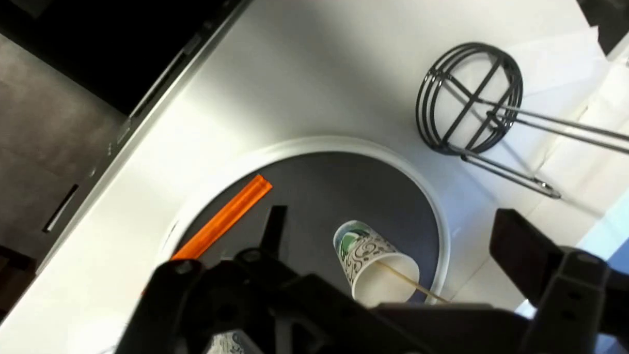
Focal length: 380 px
Comparing pixel (522, 160) and pixel (390, 70), the more distant object is pixel (522, 160).
Measured point to point, pixel (504, 74) and pixel (502, 186) are 19.0 centimeters apart.
Measured in 3D, the distance from pixel (504, 195) to pixel (298, 11) is 45.6 centimeters.
Going straight from pixel (522, 160) to pixel (133, 184) covers 58.6 centimeters.
